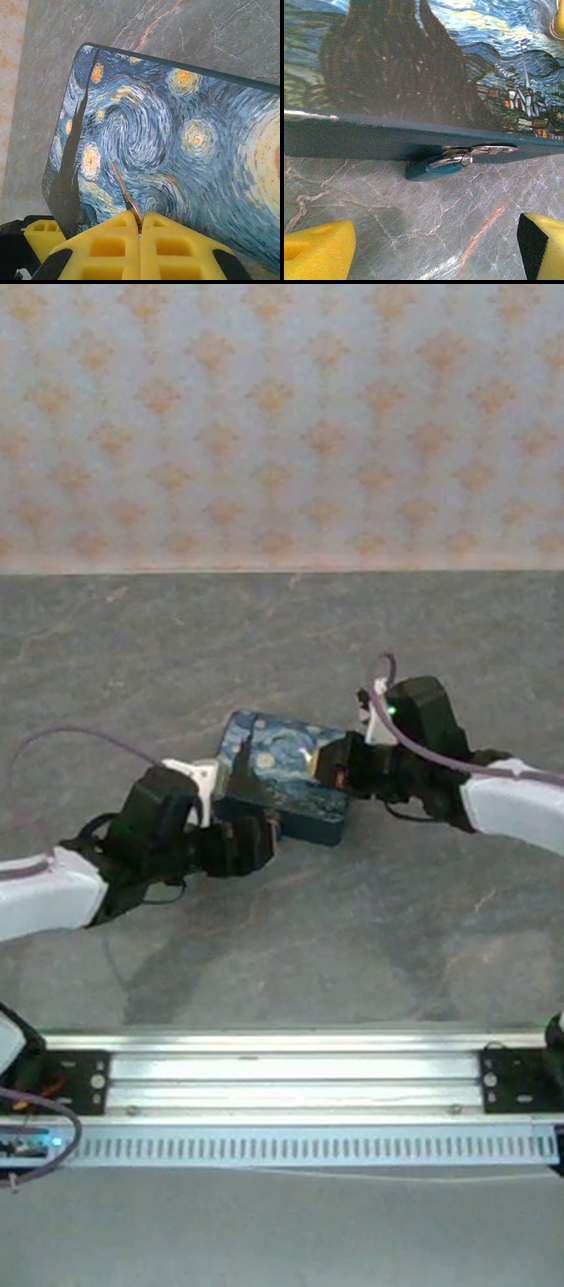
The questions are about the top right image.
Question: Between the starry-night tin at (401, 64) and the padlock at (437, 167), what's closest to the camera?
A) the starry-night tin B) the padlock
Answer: A)

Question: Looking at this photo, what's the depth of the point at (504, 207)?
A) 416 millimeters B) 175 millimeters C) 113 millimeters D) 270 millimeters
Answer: B)

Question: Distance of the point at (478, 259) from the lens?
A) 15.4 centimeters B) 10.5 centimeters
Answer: A)

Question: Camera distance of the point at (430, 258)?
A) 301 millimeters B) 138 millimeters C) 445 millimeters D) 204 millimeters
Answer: B)

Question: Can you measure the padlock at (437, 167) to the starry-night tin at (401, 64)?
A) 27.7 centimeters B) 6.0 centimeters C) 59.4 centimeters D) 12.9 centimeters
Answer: B)

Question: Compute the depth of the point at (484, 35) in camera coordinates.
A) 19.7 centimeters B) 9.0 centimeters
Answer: B)

